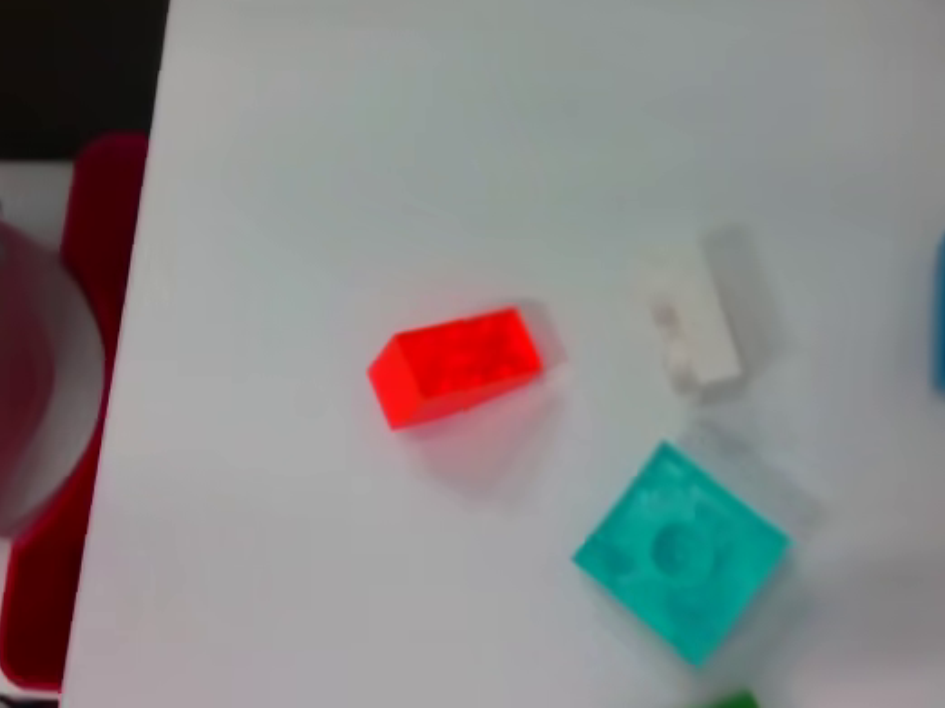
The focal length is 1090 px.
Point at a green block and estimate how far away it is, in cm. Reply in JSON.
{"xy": [683, 553], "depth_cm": 22.2}
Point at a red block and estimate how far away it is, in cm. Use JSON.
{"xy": [446, 368], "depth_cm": 23.1}
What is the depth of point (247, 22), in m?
0.28
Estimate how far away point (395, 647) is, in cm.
23.1
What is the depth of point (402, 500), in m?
0.24
